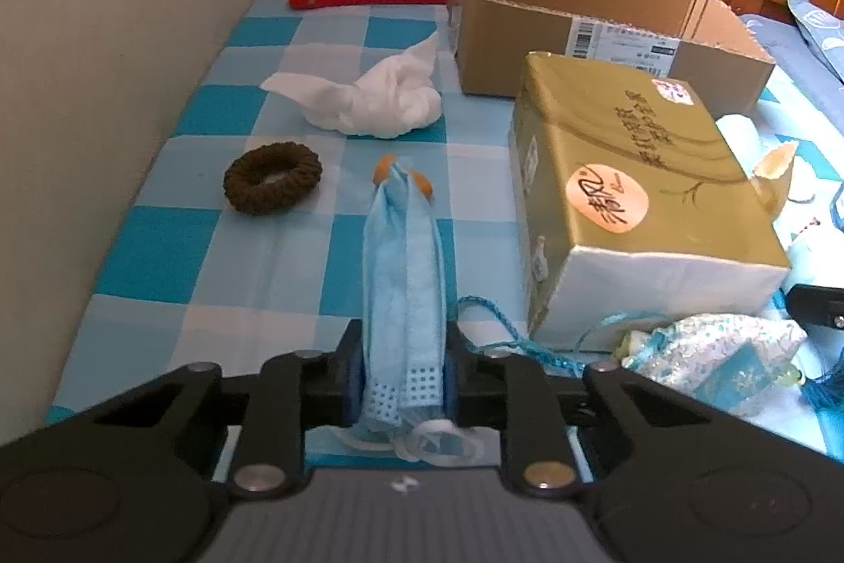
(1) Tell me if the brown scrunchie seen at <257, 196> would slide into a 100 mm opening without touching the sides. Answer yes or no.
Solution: Yes
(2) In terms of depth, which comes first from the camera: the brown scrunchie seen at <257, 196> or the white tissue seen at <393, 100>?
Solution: The closer one is the brown scrunchie.
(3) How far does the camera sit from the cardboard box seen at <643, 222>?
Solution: Approximately 146 mm.
